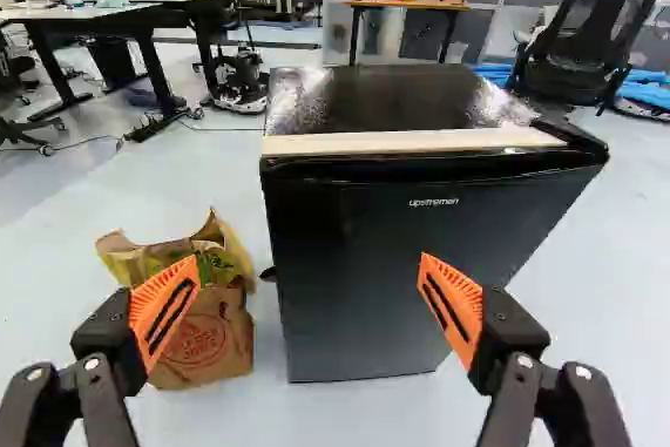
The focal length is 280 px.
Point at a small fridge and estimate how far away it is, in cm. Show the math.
Pixel: (353, 250)
Endpoints: (269, 227), (564, 213)
Apparent span = sqrt((564 - 269)**2 + (227 - 213)**2) = 295 px
Real span ~ 44.5 cm
Distance = focal length * real span / apparent span = 280 * 44.5 / 295 = 42.2 cm
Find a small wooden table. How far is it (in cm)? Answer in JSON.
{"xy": [405, 1], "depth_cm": 224.1}
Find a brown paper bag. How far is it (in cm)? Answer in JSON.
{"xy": [207, 338], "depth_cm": 76.3}
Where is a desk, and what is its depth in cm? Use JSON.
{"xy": [130, 11], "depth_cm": 135.8}
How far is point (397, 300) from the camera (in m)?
0.557
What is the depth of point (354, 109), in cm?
47.1
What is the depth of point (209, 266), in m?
0.928
